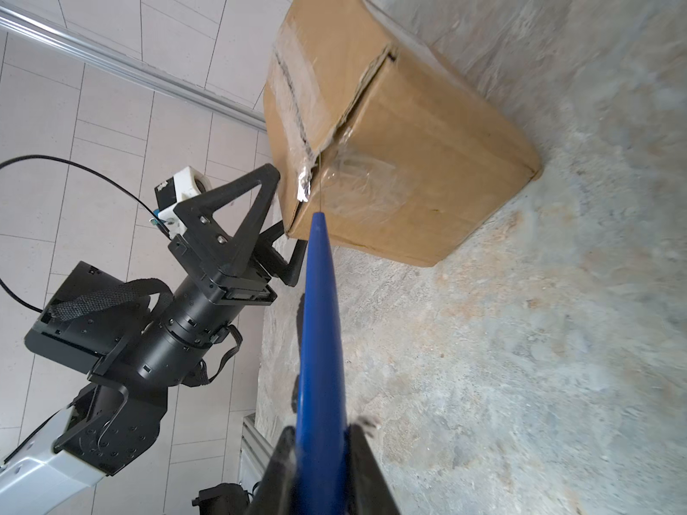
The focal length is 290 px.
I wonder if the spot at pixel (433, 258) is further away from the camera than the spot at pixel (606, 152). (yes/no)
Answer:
yes
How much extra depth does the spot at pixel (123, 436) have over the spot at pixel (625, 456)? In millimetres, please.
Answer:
51 millimetres
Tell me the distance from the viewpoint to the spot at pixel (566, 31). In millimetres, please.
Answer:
243 millimetres
